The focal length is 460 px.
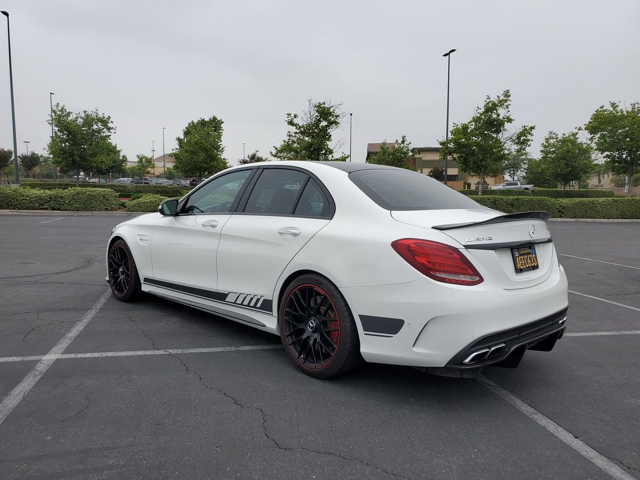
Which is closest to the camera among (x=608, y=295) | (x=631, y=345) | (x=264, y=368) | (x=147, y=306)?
(x=264, y=368)

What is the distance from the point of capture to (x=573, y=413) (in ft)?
9.31

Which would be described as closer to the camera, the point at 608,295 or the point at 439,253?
the point at 439,253

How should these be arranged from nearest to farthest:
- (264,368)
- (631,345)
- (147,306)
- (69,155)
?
(264,368) < (631,345) < (147,306) < (69,155)

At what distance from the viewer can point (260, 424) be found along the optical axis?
264cm

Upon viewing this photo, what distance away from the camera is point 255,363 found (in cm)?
355

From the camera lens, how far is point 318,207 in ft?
11.2

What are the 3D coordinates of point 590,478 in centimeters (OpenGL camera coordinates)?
(128, -113, -218)

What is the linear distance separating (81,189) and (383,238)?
21.8m

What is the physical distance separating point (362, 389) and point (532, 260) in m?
1.42

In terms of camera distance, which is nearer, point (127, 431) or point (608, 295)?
point (127, 431)

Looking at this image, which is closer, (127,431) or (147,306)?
(127,431)

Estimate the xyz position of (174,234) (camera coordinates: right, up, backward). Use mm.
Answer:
(-1431, 51, -4525)

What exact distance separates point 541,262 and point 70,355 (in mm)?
3620

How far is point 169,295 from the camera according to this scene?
461 centimetres

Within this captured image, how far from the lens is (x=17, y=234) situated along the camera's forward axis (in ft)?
38.9

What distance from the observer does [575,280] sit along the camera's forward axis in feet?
23.4

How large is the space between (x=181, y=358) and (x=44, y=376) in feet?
3.07

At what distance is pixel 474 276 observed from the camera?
2.67 meters

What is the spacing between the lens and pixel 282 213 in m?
3.66

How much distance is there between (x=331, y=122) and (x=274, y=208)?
22.4 metres

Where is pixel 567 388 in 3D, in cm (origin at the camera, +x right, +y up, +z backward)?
(172, -104, -320)

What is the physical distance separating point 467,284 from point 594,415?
1167 millimetres
